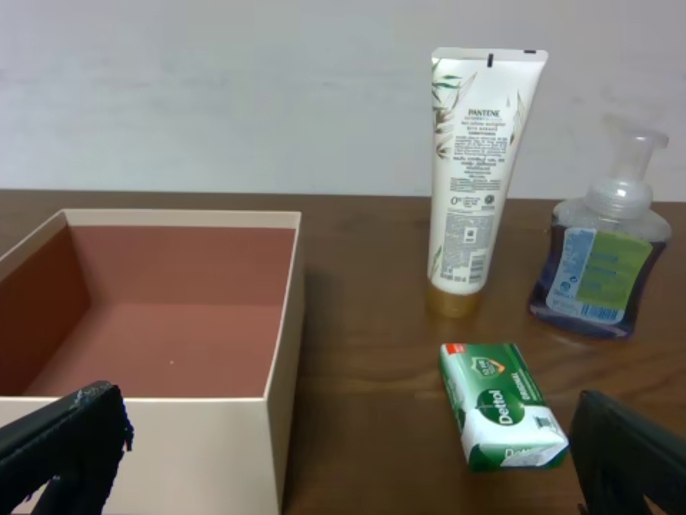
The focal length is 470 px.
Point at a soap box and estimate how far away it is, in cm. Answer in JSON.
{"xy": [512, 437], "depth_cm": 26.2}
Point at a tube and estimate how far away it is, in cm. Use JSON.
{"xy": [483, 79], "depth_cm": 31.5}
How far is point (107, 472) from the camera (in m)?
0.090
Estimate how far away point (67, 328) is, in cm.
36.8
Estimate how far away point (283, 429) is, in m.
0.248
